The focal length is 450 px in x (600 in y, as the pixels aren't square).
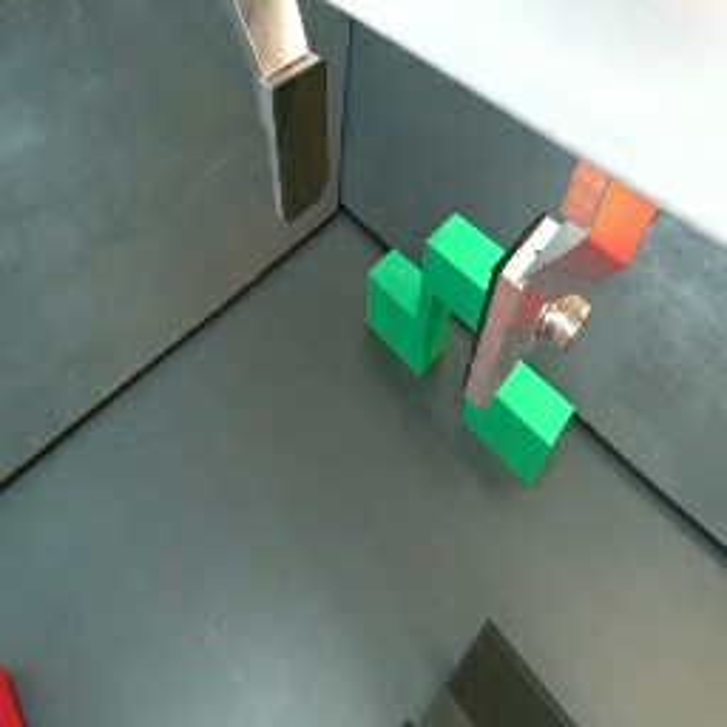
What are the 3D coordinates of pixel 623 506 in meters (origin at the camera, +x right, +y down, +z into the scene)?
(0.186, 0.073, 0.305)

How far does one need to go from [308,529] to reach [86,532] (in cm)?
14.8

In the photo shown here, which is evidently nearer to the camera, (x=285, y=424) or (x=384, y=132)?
(x=285, y=424)

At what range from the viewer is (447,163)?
0.384 metres

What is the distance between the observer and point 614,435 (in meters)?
0.314

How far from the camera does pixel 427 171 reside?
39.3cm

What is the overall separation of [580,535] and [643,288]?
5.36 inches

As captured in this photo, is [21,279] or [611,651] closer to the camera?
[611,651]

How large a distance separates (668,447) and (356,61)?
1.200 ft

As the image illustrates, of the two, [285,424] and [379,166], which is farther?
[379,166]

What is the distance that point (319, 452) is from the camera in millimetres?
323

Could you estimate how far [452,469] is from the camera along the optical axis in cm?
31.8

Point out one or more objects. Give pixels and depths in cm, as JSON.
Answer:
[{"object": "dark grey floor", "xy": [200, 540], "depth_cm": 29.3}]

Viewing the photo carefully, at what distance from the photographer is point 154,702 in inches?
9.83

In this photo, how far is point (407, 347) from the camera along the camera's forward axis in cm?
34.8

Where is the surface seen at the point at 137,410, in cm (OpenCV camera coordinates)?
(-16.6, 2.5, 33.9)

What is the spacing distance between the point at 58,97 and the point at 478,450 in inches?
13.94

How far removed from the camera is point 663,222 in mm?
304
